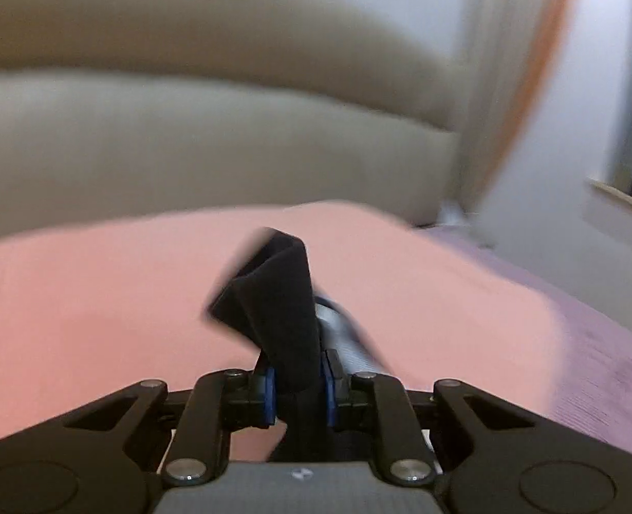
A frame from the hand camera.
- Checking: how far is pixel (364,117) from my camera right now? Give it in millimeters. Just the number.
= 861
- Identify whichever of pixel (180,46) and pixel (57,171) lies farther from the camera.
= pixel (180,46)
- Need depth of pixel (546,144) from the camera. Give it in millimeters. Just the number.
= 1536
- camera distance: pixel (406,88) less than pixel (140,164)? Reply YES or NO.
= NO
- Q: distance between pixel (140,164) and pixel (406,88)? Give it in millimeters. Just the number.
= 769
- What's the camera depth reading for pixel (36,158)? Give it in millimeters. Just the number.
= 364
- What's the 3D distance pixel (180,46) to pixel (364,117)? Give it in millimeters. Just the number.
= 487
